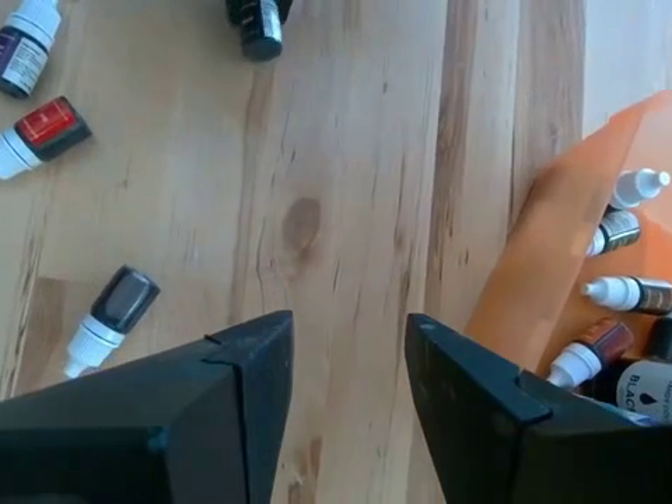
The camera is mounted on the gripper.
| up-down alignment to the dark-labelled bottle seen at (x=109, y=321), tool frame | 3.3 centimeters down. |
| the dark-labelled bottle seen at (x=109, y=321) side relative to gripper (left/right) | Left. |
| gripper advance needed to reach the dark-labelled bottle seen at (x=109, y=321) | 6.3 centimeters. |
